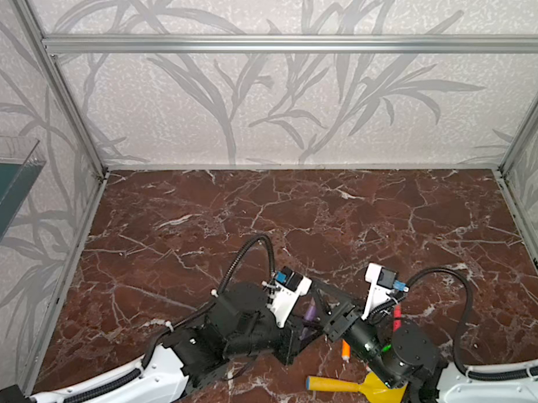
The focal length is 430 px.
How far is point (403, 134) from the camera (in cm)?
120.5
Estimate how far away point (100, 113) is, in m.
1.13
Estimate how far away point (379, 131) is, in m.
1.20
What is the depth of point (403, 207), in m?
1.15
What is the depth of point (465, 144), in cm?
123.4
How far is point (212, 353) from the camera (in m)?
0.61
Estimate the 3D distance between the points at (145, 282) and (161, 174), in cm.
35.3
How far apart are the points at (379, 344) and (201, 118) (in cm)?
75.9
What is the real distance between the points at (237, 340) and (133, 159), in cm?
79.4
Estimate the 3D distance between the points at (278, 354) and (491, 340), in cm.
50.9
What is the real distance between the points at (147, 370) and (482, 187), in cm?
102.1
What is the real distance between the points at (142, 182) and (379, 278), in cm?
78.3
